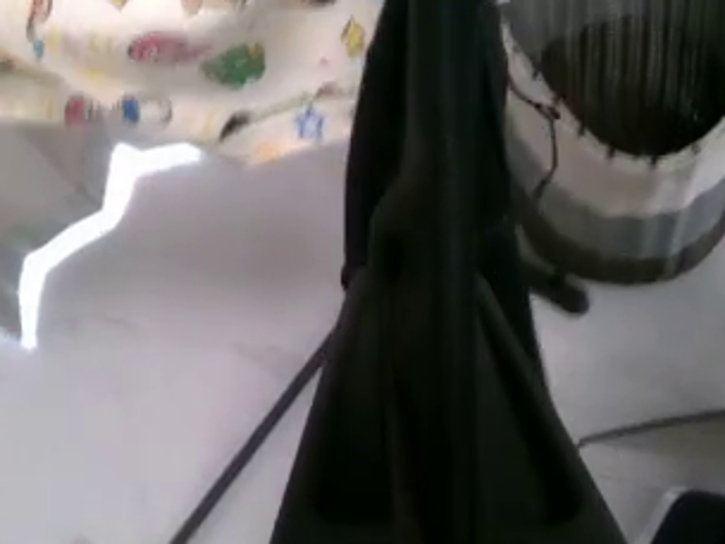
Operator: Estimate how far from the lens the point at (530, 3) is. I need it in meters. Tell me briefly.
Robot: From where the picture was taken, the point at (530, 3) is about 1.038 meters away.
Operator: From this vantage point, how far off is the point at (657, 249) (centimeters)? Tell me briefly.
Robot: From the lens, the point at (657, 249) is about 90.8 centimeters away.
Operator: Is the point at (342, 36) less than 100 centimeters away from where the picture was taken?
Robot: yes
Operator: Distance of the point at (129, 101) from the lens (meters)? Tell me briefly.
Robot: In this image, the depth of the point at (129, 101) is roughly 0.536 meters.
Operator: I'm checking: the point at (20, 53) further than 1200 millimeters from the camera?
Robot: no
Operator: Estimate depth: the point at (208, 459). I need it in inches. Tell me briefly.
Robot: From the viewpoint of this photo, the point at (208, 459) is 42.2 inches away.
